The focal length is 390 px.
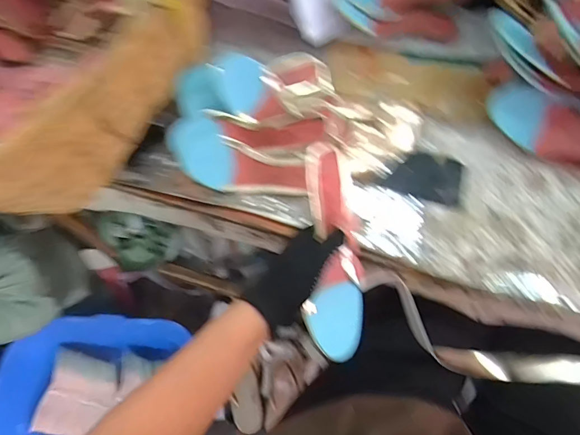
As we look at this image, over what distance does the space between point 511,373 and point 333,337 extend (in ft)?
0.943

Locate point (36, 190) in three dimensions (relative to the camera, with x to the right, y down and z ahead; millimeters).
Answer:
(-273, -29, 414)

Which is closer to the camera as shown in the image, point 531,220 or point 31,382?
point 531,220

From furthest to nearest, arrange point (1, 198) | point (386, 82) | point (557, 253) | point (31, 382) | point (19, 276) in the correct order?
1. point (31, 382)
2. point (19, 276)
3. point (386, 82)
4. point (557, 253)
5. point (1, 198)

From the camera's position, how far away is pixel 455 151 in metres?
0.540

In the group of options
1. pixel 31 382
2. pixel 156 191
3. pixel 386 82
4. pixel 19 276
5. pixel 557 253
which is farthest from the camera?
pixel 31 382

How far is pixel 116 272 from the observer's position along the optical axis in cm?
109.2

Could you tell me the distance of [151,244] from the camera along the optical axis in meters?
1.068

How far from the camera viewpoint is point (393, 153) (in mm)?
553

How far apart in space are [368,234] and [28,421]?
3.610ft

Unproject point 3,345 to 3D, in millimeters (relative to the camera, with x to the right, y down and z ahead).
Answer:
(-754, 337, 1015)

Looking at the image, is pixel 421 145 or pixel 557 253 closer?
pixel 557 253

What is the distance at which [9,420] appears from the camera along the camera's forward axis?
1015 mm

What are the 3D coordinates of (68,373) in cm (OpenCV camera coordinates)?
(-63.5, 44.5, 110.5)

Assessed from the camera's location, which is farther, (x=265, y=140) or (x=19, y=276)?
(x=19, y=276)

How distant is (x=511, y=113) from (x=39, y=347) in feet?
4.063

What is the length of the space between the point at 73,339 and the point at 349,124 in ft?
3.330

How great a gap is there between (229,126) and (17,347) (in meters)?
0.952

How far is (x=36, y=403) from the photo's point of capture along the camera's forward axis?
1053 millimetres

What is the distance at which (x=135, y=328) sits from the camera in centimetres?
110.7

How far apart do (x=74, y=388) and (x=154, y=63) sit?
3.456 ft

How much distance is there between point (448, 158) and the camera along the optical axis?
538mm

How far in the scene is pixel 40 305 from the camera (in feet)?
3.256
